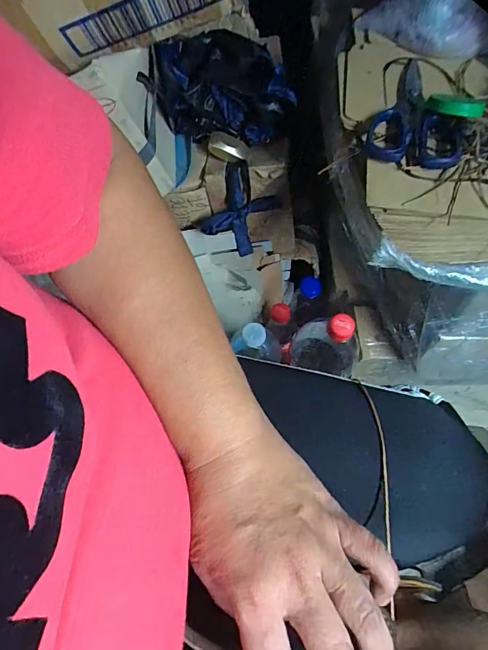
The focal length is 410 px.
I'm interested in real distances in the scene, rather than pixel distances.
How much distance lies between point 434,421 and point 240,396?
0.524 ft

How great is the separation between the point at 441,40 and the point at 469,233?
0.238m

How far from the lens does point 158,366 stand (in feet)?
0.765

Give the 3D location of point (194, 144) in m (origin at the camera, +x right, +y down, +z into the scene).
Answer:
(-0.069, -0.250, 0.562)

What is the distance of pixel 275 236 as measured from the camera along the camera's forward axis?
605 millimetres

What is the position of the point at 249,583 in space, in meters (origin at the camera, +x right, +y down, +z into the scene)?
(0.003, 0.126, 0.197)

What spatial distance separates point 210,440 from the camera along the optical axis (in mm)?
229

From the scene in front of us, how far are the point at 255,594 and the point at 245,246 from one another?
459 mm

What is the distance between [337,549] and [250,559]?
1.82 inches

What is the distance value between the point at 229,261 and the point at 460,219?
0.320m

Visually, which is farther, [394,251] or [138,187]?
[394,251]

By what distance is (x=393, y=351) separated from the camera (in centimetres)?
56.6

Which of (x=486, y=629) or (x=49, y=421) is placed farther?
(x=486, y=629)

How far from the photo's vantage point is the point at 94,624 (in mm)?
152

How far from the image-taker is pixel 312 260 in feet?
2.068

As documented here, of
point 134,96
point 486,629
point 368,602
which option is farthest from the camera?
point 134,96

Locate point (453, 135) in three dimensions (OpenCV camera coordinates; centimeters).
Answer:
(19.4, -17.6, 37.6)

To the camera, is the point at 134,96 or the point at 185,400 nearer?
the point at 185,400

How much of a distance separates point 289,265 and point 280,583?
1.652ft

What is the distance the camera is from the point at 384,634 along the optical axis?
0.198 metres

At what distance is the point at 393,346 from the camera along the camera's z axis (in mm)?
567

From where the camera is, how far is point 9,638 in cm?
11.8

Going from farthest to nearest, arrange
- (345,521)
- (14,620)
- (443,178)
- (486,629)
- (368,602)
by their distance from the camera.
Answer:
1. (443,178)
2. (486,629)
3. (345,521)
4. (368,602)
5. (14,620)
